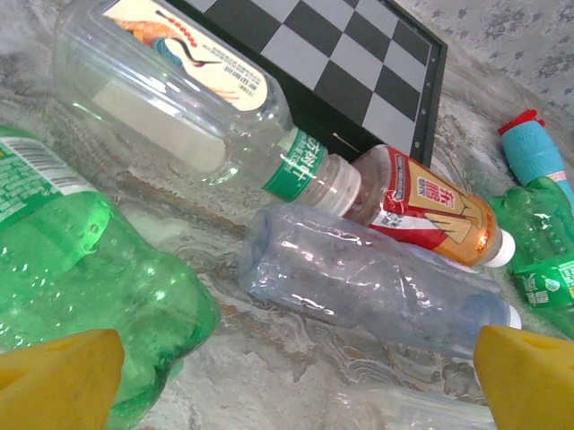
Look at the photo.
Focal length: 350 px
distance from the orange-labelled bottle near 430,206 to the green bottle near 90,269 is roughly 175 millimeters
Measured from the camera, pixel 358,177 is 203 millimeters away.
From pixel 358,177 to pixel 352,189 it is 9 millimeters.
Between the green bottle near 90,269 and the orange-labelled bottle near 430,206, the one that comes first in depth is the green bottle.
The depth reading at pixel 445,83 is 400 millimeters.
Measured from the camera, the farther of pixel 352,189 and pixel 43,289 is pixel 352,189.
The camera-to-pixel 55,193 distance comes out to 115 millimeters.
